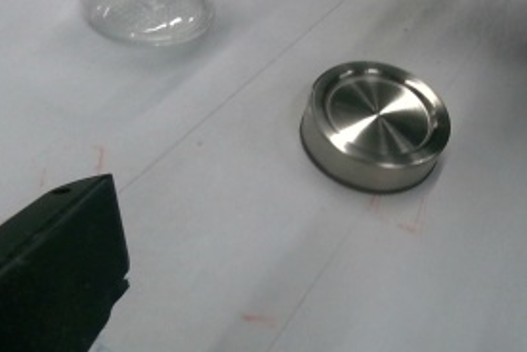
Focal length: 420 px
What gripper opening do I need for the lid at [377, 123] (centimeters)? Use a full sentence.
The lid at [377, 123] is roughly 6.7 cm across.
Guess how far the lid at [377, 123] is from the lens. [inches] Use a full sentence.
From the viewpoint of this photo, the lid at [377, 123] is 7.8 in away.
